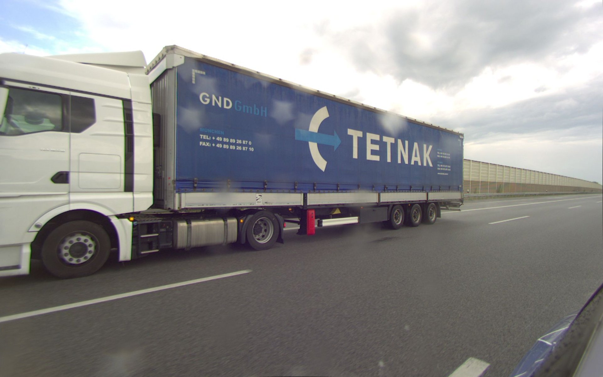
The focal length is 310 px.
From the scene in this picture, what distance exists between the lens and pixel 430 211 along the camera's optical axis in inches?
498

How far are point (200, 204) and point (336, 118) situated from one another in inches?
182

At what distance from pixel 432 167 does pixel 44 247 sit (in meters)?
12.3

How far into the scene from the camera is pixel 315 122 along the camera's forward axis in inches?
332

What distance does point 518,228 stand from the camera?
441 inches

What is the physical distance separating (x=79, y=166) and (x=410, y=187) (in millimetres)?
10105

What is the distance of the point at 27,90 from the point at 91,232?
94.5 inches

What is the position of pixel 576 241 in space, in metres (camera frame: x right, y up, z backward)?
(7.68, -1.48, -8.57)

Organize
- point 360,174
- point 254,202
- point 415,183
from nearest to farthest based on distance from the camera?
1. point 254,202
2. point 360,174
3. point 415,183

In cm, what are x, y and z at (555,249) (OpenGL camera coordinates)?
(614, -148, -743)

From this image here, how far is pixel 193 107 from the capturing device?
6434 mm

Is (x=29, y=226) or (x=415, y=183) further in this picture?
(x=415, y=183)

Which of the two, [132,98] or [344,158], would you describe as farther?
[344,158]

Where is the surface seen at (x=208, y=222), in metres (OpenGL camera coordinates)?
(-1.86, -0.76, -6.50)

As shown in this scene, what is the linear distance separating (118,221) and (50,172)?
122 cm

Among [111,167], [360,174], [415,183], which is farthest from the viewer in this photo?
[415,183]

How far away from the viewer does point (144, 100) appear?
5754mm

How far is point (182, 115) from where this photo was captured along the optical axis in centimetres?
694

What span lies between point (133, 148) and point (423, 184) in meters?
10.2

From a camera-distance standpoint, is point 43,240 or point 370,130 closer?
point 43,240

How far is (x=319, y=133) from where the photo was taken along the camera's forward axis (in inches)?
337

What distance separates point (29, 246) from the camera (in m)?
4.61

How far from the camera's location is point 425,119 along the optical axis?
1236 centimetres
